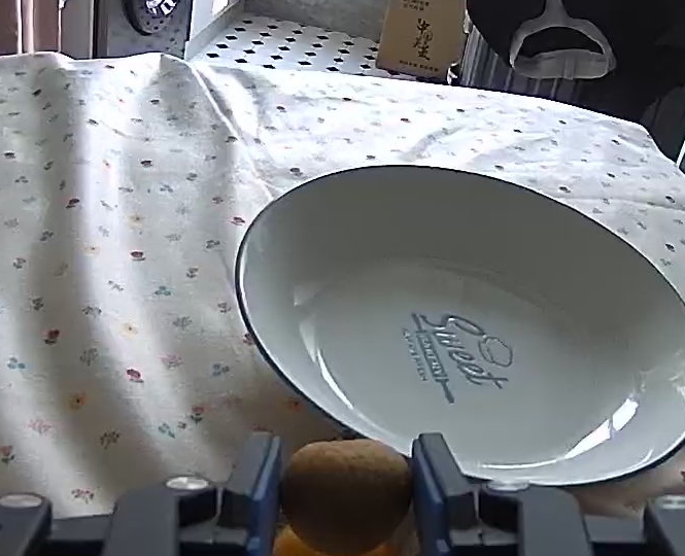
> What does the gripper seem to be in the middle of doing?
Moving a brown, round fruit-like item
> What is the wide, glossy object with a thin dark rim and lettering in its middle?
It is a white oval dish with the word "Sweet" written inside it.
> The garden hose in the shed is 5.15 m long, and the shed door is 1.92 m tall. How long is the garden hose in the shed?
The garden hose in the shed is 5.15 m long.
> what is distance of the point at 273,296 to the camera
31.4 centimetres
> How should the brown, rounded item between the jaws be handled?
Grip it gently so it isn't squashed
